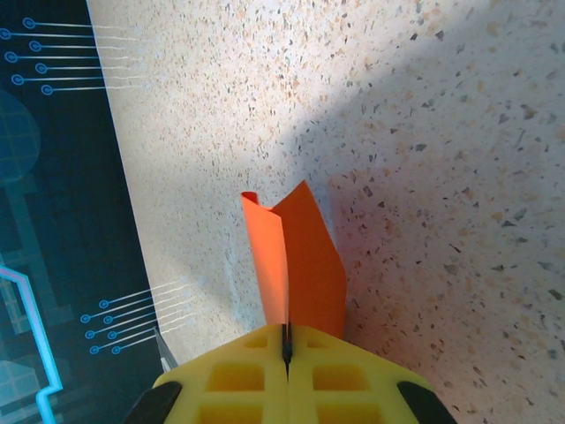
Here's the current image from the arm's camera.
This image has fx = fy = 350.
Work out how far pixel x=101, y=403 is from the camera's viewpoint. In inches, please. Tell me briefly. Pixel x=101, y=403 appears at a camera distance of 29.4 inches.
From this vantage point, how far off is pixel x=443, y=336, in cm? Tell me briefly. Relative to the camera, pixel x=443, y=336 sits at a depth of 11.6 centimetres.
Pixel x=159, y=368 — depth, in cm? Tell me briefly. From where the picture was taken, pixel x=159, y=368 is about 80.5 centimetres away.
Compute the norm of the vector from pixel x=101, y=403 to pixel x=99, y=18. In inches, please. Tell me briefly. The real-world distance between pixel x=101, y=403 and pixel x=99, y=18 is approximately 29.7 inches.
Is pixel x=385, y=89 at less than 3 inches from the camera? no
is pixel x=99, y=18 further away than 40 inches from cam no
